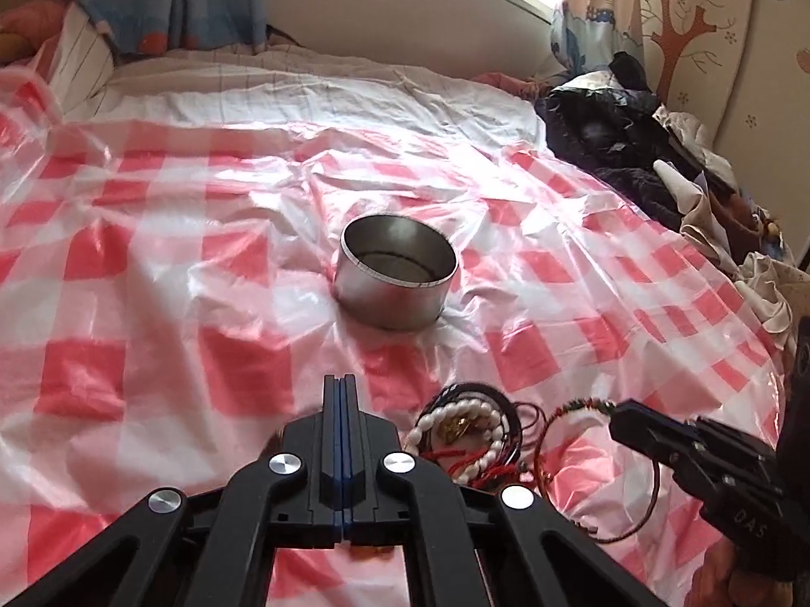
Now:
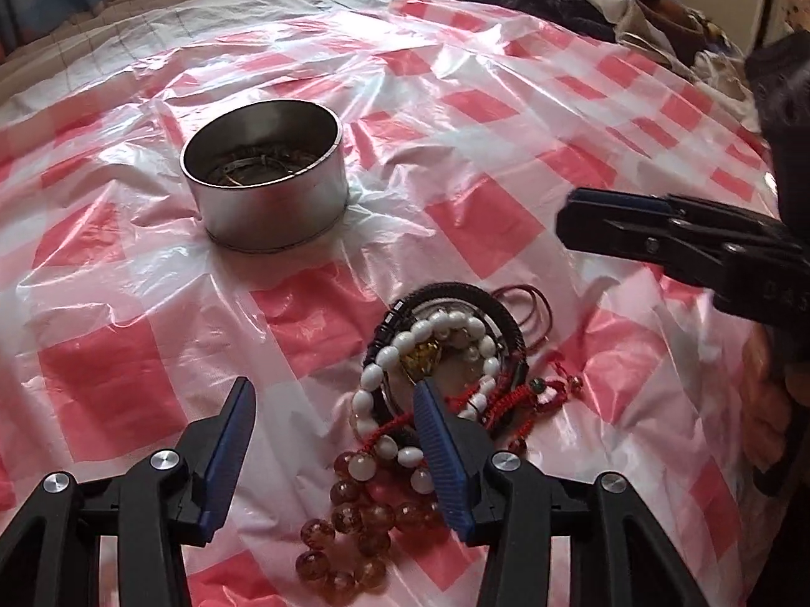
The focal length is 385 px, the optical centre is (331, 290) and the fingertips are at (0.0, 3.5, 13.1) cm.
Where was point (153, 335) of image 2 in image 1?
[290, 350]
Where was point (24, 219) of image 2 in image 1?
[181, 214]
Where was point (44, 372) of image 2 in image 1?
[200, 341]
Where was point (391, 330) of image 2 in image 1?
[444, 400]
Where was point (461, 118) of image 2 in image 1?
[529, 273]
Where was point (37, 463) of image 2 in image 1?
[164, 400]
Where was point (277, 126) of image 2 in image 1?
[412, 241]
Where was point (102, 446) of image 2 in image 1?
[230, 405]
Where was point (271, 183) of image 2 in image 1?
[402, 285]
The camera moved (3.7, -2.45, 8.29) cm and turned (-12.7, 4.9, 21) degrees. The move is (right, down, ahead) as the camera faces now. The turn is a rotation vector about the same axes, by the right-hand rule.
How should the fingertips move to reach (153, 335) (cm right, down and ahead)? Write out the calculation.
Same point in image 1: (290, 350)
Lens distortion: too large to triangulate
Estimated depth ≈ 15.7 cm
Right of the camera ≈ -7.9 cm
Down from the camera ≈ 2.0 cm
Offset = (right, down, depth) − fingertips = (-7.9, 2.0, 15.7) − (0.0, 3.5, 13.1) = (-7.9, -1.5, 2.6) cm
Between the fingers? no
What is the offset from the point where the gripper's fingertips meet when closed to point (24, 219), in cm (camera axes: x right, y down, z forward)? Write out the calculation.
Same point in image 1: (181, 214)
Lens distortion: too large to triangulate
Estimated depth ≈ 20.8 cm
Right of the camera ≈ -22.1 cm
Down from the camera ≈ -5.1 cm
Offset = (right, down, depth) − fingertips = (-22.1, -5.1, 20.8) − (0.0, 3.5, 13.1) = (-22.1, -8.6, 7.7) cm
Between the fingers? no
